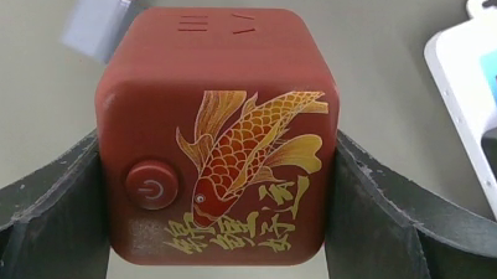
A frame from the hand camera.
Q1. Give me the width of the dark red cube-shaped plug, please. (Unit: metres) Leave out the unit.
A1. 0.055

